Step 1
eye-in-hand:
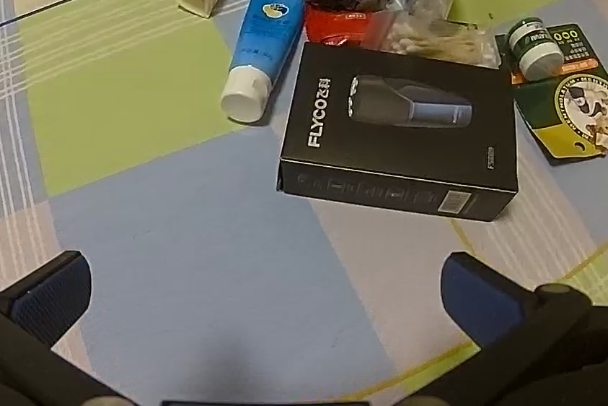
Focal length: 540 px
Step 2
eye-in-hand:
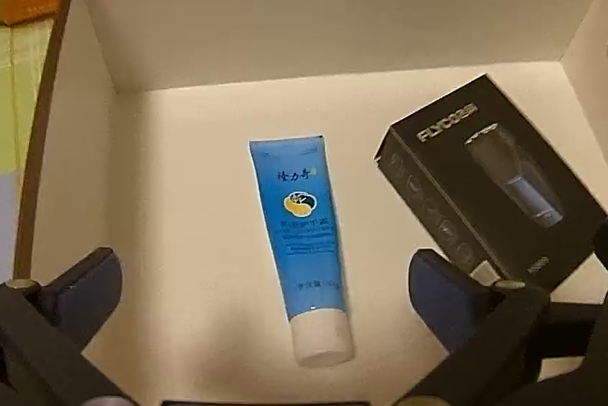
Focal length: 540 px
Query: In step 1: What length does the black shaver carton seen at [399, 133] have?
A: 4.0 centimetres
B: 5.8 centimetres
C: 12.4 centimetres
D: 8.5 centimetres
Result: C
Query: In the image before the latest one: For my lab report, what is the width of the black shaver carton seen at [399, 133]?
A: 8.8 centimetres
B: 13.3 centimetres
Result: A
